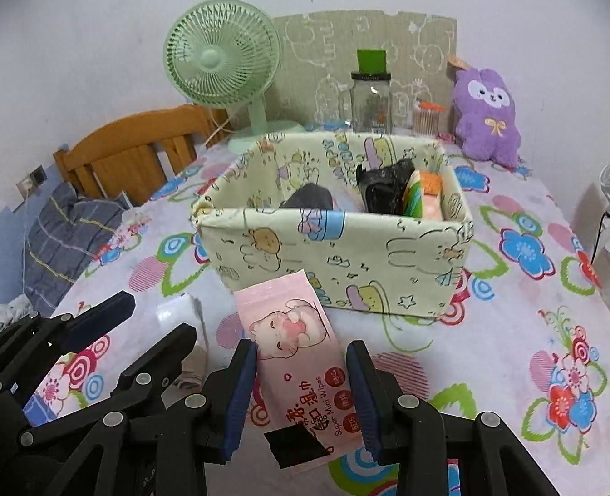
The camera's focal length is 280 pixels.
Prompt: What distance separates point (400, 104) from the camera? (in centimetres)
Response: Approximately 54.7cm

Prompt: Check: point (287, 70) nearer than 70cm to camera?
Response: Yes

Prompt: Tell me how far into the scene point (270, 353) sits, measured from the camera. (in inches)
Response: Approximately 4.6in

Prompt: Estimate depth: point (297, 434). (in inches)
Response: Approximately 3.8in

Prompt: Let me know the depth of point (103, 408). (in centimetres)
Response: Approximately 7.1cm

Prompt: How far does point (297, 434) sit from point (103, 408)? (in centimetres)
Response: Approximately 7.9cm

